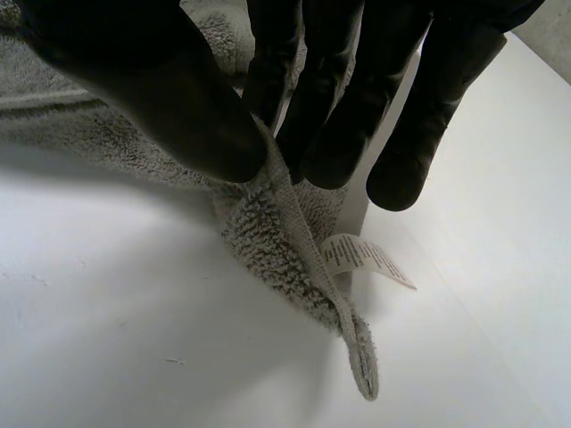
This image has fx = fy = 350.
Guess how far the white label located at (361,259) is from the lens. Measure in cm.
Approx. 20.8 cm
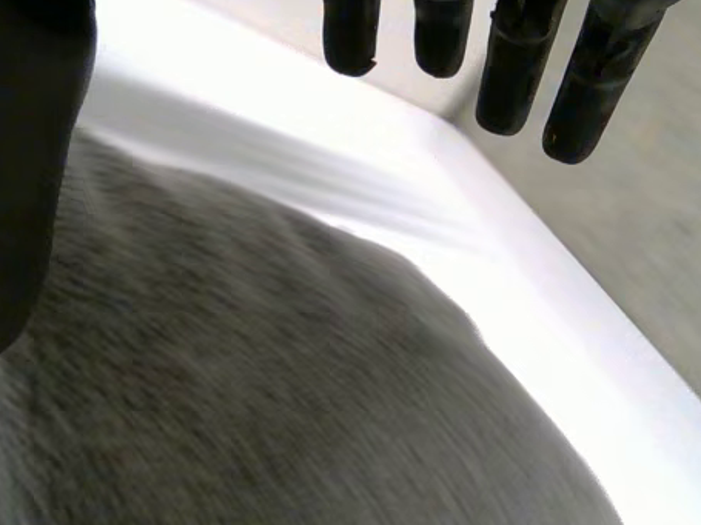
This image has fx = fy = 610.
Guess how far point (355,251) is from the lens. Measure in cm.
Approx. 38.0 cm
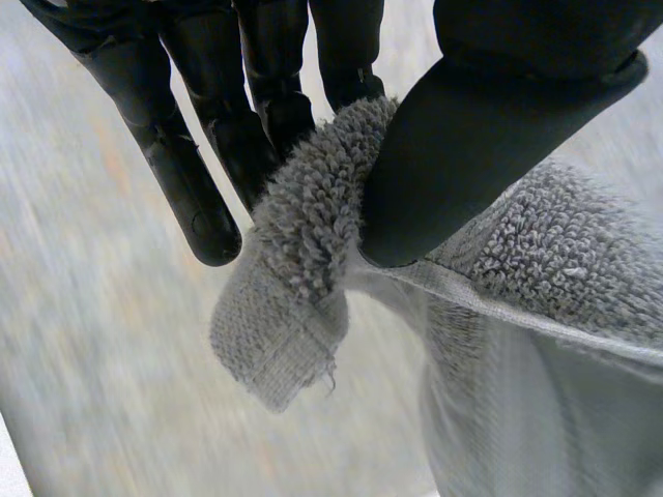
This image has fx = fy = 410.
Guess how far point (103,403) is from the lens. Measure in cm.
Approx. 51.4 cm
